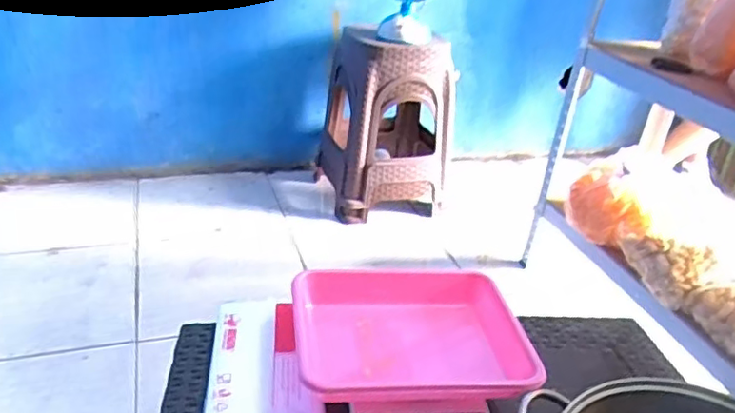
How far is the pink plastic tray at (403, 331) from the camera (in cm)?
61.6
